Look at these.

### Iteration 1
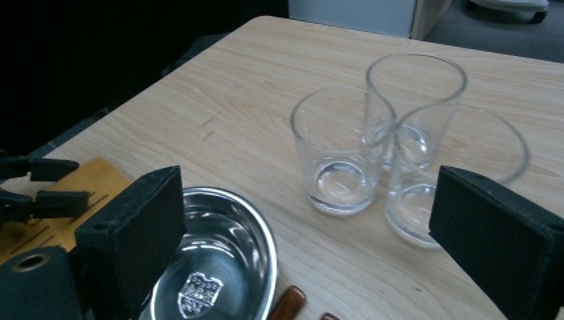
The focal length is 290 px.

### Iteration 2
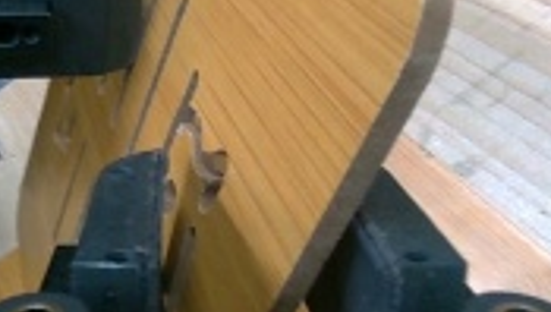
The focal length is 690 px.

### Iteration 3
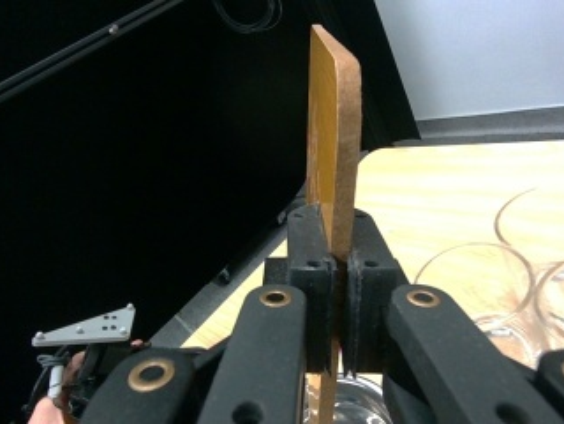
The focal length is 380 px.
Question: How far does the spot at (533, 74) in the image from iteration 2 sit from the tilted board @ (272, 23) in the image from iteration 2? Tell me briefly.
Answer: Roughly 0.148 metres.

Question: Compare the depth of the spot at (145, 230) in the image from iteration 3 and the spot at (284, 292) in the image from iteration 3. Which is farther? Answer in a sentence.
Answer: That's the spot at (145, 230) in the image from iteration 3.


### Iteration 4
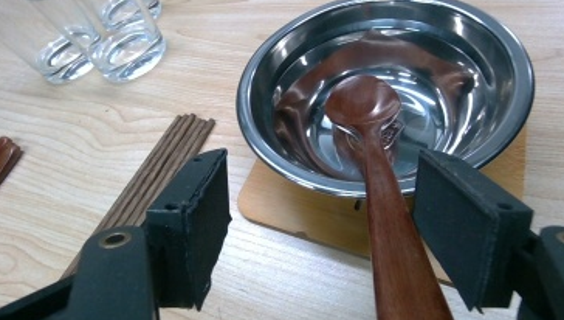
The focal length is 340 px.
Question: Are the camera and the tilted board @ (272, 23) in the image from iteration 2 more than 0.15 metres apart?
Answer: nope

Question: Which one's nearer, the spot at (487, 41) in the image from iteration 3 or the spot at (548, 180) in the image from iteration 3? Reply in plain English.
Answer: Should be the spot at (548, 180) in the image from iteration 3.

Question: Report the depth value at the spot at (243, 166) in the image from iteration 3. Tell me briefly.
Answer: 1.496 metres.

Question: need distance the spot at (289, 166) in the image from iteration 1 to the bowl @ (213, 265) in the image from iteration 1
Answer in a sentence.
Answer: It comes to 0.118 metres.

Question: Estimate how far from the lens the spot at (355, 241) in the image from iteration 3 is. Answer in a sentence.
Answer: The depth is 0.090 metres.

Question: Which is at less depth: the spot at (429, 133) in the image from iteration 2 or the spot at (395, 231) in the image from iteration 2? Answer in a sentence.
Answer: The spot at (395, 231) in the image from iteration 2 is nearer.

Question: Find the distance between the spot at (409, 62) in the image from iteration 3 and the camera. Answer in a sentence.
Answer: It's roughly 1.597 metres from the lens.

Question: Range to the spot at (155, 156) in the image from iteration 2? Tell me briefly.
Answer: 0.105 metres, roughly.

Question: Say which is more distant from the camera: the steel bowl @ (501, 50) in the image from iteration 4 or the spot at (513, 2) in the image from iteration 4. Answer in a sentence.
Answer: The more distant is the spot at (513, 2) in the image from iteration 4.

